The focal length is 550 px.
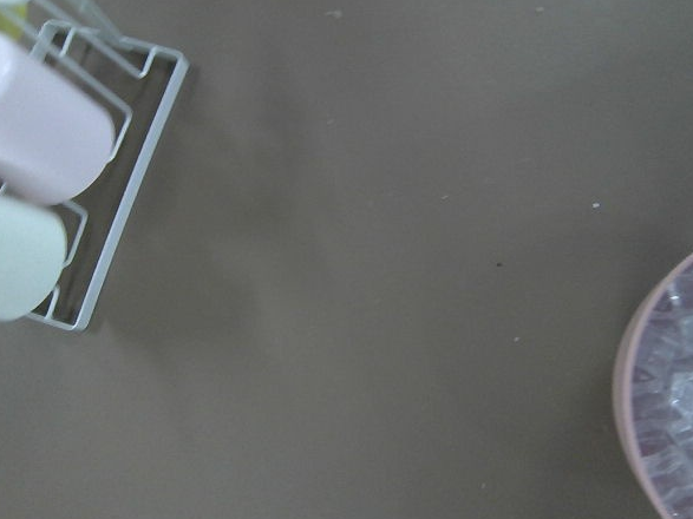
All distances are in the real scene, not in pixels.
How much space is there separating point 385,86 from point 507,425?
0.268 metres

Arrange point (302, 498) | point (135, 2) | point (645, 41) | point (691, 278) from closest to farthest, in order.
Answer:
1. point (691, 278)
2. point (302, 498)
3. point (645, 41)
4. point (135, 2)

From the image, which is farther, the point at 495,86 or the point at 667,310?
the point at 495,86

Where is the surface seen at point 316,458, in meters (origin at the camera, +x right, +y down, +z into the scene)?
(-0.021, 0.141, 0.387)

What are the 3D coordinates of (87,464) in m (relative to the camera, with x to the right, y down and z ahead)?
(-0.191, 0.152, 0.404)

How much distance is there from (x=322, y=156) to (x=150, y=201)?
0.464 ft

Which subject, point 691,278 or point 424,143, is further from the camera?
point 424,143

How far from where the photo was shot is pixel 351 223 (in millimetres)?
415

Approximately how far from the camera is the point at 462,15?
0.435 meters

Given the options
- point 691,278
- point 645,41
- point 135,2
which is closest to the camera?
point 691,278

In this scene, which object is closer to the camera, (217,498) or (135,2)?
(217,498)

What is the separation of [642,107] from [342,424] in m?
0.319

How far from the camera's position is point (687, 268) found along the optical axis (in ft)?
1.019

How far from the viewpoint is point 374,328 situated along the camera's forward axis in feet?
1.308

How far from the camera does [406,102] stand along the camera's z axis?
42.7cm

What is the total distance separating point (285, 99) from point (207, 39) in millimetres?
88

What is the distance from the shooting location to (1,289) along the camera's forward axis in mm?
317

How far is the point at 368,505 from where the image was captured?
0.377m

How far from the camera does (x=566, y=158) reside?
0.406 meters

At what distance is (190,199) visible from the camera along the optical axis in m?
0.433

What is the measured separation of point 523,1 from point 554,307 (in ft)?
0.788

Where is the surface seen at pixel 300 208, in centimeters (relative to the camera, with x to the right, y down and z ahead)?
(-3.5, -3.9, 42.2)

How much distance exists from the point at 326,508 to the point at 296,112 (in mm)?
296
